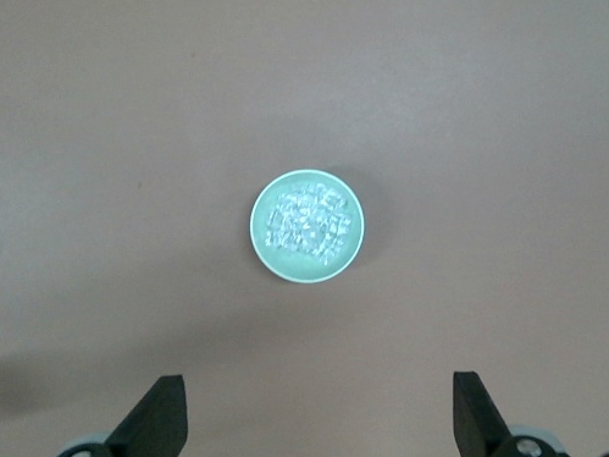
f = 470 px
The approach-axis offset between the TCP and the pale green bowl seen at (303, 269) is 414 mm.
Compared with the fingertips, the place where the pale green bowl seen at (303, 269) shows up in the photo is higher.
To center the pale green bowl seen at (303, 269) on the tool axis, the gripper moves 43 mm left and 60 mm down.
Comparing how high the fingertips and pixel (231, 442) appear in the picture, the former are higher.
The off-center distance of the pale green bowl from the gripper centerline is 43 mm left.
